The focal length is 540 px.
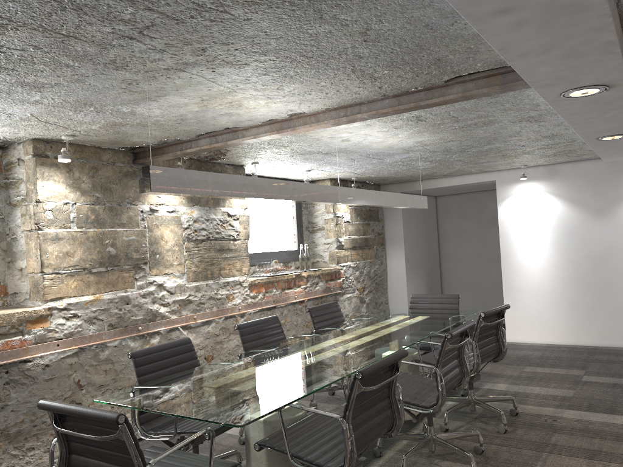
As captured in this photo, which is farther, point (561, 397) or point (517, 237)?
point (517, 237)

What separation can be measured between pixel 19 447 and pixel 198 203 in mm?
2210

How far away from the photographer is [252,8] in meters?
1.76

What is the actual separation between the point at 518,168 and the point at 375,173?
1.83 metres

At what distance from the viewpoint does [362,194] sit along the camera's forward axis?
3852mm

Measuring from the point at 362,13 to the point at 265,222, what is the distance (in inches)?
167

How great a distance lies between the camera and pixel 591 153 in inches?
225

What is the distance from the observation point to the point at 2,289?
356 centimetres

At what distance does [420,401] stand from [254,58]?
2.08 m

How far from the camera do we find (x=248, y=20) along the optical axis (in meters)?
1.86

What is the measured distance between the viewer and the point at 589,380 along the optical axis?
4.84 metres

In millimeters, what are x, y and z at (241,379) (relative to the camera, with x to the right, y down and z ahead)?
(-355, 737, 2728)

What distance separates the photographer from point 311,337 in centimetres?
383

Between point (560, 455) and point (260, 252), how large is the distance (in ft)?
11.6

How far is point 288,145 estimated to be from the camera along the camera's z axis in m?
4.19

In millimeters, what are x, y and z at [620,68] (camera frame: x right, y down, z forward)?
(1265, -677, 2210)

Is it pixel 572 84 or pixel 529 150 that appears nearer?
pixel 572 84

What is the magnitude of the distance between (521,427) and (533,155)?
2983mm

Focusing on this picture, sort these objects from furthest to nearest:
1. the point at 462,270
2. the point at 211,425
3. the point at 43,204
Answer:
the point at 462,270 → the point at 43,204 → the point at 211,425

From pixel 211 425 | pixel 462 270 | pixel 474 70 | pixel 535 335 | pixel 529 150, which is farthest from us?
pixel 462 270

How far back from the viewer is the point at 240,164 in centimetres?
502

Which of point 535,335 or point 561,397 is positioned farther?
point 535,335

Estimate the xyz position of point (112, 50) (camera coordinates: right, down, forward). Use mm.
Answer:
(-757, -695, 2050)
